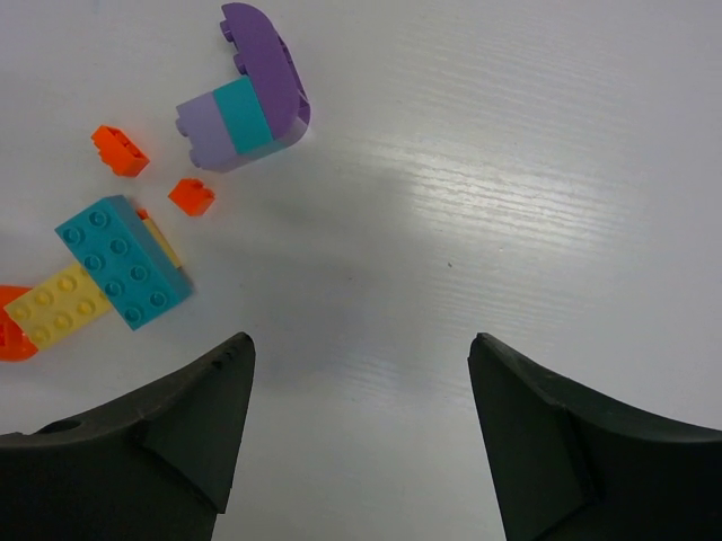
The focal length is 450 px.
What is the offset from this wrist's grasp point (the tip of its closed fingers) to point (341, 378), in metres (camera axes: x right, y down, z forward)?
(-0.013, 0.038, 0.109)

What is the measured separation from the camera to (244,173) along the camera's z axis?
0.785ft

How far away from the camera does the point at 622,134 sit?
0.229 metres

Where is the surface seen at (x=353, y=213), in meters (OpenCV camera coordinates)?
(-0.007, -0.032, 0.241)

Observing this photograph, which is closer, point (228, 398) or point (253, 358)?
point (228, 398)

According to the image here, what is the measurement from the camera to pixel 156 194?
0.798 feet

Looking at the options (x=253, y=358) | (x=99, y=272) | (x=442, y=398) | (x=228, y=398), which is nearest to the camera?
(x=228, y=398)

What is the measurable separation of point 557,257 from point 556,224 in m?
0.018

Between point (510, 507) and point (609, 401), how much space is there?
0.041m

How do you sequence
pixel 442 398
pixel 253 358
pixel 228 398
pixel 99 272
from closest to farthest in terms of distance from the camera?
pixel 228 398 < pixel 253 358 < pixel 99 272 < pixel 442 398

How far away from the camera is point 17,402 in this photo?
10.60 inches

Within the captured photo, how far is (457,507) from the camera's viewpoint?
10.65 inches

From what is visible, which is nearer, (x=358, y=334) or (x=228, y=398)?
(x=228, y=398)

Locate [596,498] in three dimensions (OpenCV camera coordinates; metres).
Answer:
(0.035, 0.035, 0.068)

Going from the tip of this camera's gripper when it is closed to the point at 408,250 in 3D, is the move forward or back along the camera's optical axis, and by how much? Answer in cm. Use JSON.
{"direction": "forward", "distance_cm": 9.5}

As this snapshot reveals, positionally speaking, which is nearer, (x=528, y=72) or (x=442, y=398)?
(x=528, y=72)

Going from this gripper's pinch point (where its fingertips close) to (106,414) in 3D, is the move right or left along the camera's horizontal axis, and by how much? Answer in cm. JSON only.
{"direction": "left", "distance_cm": 4.6}

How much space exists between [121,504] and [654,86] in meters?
0.276

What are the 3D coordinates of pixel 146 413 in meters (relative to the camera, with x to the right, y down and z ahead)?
(-0.041, 0.026, 0.082)

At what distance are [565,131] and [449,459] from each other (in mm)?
197

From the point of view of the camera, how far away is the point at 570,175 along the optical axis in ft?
0.765

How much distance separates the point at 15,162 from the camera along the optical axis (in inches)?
9.58

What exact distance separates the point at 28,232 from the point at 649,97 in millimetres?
345

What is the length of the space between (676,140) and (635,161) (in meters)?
0.023

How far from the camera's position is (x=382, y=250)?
9.60 inches

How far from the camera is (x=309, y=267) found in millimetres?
247

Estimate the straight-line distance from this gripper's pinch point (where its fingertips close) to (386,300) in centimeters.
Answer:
10.1
